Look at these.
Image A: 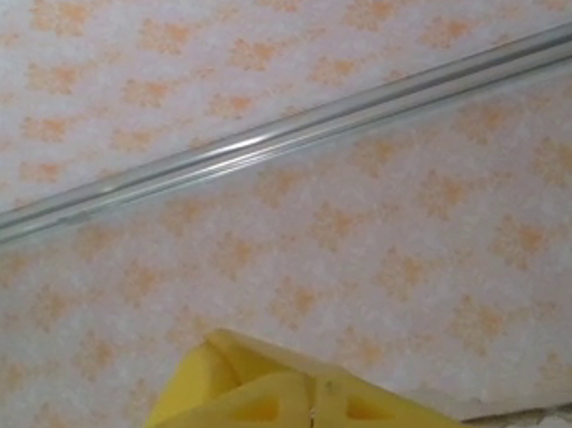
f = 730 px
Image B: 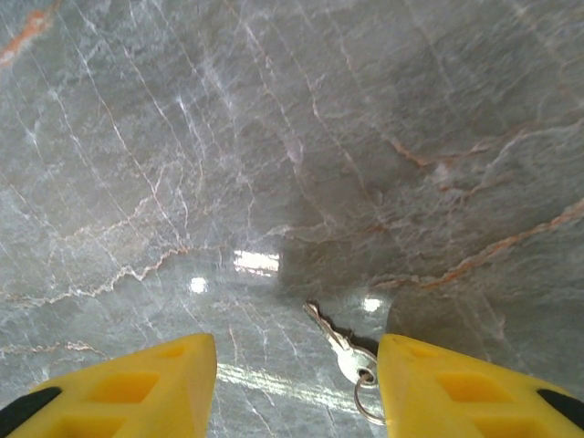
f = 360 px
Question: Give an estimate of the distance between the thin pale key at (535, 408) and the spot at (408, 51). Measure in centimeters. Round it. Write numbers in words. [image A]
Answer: Thirty-seven centimetres.

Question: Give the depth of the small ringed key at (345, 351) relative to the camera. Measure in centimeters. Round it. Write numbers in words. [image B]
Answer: Ten centimetres.

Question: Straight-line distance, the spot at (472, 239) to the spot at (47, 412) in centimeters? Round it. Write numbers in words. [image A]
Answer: Fifty-two centimetres.

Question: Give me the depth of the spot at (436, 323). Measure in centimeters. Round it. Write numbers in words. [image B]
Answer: Nine centimetres.

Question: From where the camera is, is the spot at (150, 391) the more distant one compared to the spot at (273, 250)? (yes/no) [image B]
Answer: No.

